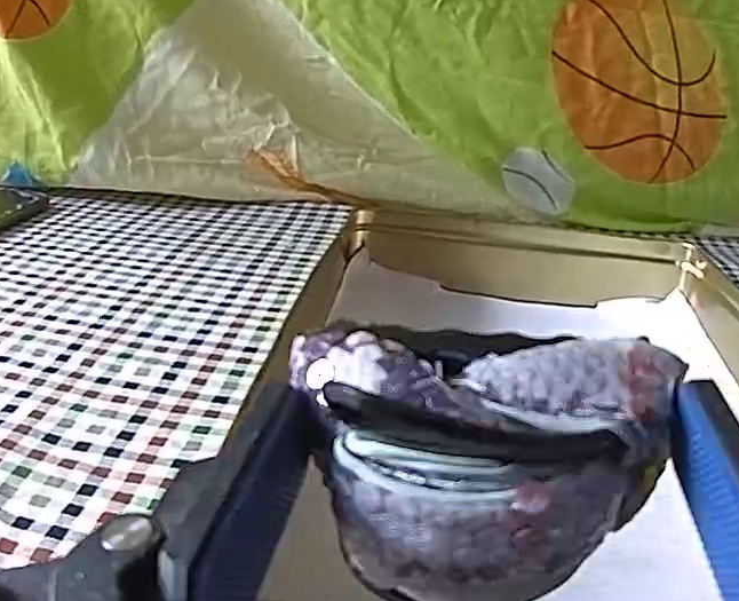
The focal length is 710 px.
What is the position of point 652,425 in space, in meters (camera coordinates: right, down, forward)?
(0.045, 0.021, 0.105)

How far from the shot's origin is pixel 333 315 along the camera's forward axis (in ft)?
1.118

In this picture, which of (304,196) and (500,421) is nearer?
(500,421)

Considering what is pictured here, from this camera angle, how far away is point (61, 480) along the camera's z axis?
9.02 inches

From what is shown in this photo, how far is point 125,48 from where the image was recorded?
0.498m

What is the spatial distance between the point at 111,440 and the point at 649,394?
21.2 centimetres

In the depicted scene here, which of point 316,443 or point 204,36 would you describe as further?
point 204,36

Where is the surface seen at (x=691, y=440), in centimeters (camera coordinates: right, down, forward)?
(5.0, 2.3, 10.2)

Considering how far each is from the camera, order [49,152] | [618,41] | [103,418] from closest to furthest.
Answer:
[103,418] < [618,41] < [49,152]

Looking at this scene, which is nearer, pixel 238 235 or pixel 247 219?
pixel 238 235

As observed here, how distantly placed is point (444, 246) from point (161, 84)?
0.890 feet

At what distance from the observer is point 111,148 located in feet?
1.705

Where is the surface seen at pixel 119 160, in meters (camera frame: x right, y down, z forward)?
(-0.201, -0.104, 0.524)

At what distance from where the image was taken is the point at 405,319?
0.349 metres

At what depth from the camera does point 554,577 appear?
106mm

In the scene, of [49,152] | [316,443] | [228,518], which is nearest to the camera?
[228,518]

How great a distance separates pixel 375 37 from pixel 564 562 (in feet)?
1.495

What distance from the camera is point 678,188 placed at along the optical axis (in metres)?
0.524

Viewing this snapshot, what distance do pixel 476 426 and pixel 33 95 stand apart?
1.671 feet

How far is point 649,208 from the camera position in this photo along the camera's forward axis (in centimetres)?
53.9

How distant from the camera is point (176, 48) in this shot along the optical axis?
502 mm

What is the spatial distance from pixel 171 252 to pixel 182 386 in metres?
0.170

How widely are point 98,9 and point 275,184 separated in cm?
20.2
